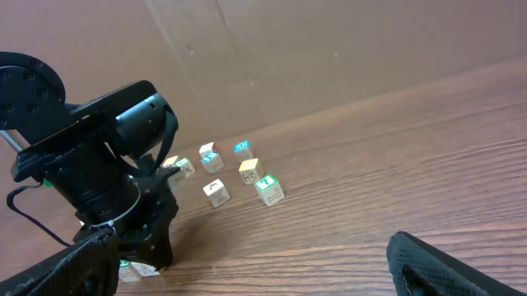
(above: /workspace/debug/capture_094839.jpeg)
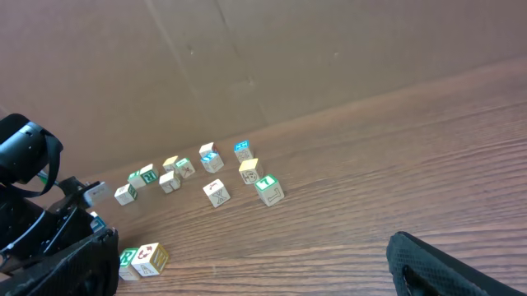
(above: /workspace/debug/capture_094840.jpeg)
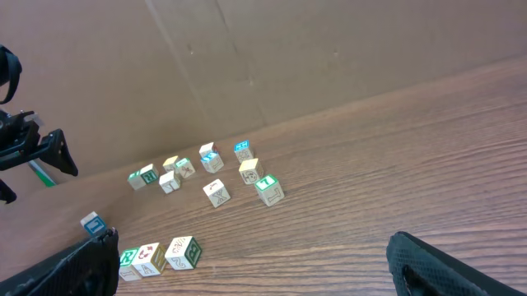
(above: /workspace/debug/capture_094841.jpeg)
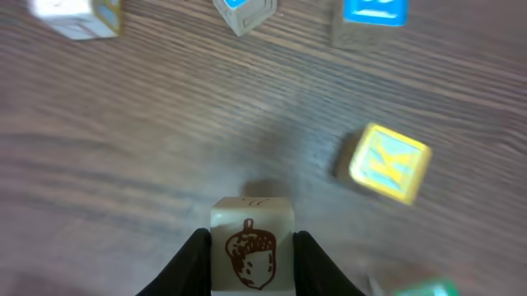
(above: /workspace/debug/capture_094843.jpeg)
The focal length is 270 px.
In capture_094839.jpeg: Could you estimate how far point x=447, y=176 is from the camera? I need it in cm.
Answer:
Roughly 31.7 centimeters.
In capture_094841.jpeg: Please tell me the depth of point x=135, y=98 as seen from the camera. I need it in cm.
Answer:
Point x=135, y=98 sits about 67.6 centimeters away.
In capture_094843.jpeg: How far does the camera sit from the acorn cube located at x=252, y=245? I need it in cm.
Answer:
It's roughly 9.2 centimeters from the lens.
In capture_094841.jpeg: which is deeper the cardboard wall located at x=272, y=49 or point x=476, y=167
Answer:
The more distant is the cardboard wall located at x=272, y=49.
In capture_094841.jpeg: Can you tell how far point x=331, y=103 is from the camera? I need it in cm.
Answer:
Somewhere near 59.3 centimeters.
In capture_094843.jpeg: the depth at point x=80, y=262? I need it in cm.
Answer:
Somewhere near 15.7 centimeters.
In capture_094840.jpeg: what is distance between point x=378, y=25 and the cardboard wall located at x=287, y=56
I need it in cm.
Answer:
~18.1 centimeters
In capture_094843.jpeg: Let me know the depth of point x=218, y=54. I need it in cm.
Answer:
Around 16.4 centimeters.
